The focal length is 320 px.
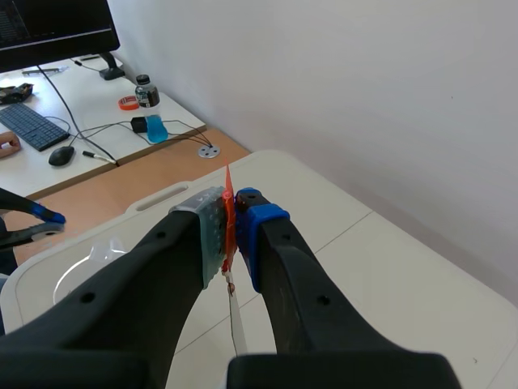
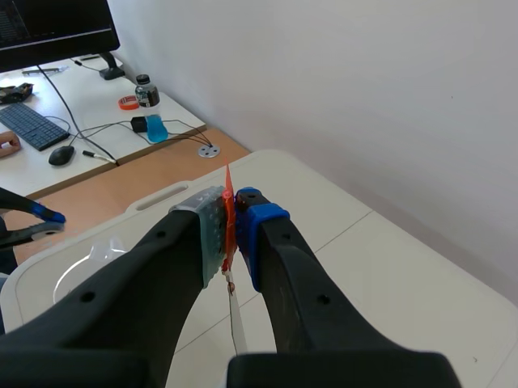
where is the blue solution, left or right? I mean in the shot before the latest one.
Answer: left
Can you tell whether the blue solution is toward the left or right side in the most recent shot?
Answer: left
